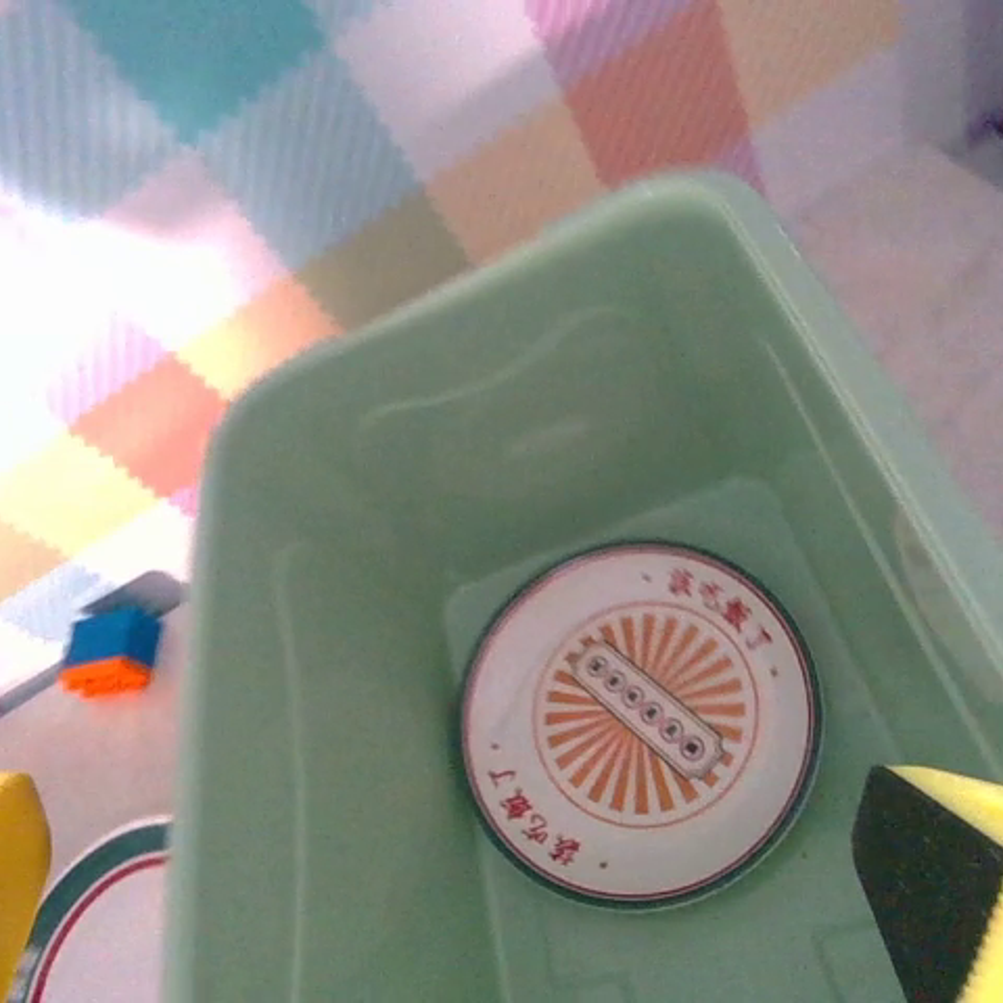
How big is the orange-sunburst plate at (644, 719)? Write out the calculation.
Actual span ≈ 17.4 cm
Opposite edges: (641, 544), (641, 903)
Span in pixels = 903 - 544 = 359 px
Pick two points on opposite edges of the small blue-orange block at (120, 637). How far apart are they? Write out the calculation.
Actual span ≈ 6.4 cm
Opposite edges: (72, 636), (158, 638)
Span in pixels = sqrt((158 - 72)^2 + (638 - 636)^2) = 86 px
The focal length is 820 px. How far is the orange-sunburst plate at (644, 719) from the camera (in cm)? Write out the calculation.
Distance = focal length * actual span / span in pixels = 820 * 17.4 / 359 = 39.7 cm
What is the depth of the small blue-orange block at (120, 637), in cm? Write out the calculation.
Distance = focal length * actual span / span in pixels = 820 * 6.4 / 86 = 61.0 cm
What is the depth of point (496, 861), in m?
0.41
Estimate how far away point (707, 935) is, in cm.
35.0
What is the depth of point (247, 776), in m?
0.30
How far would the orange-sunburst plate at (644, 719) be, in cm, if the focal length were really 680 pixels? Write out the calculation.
Distance = focal length * actual span / span in pixels = 680 * 17.4 / 359 = 33.0 cm
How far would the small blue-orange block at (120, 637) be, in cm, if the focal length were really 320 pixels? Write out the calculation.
Distance = focal length * actual span / span in pixels = 320 * 6.4 / 86 = 23.8 cm
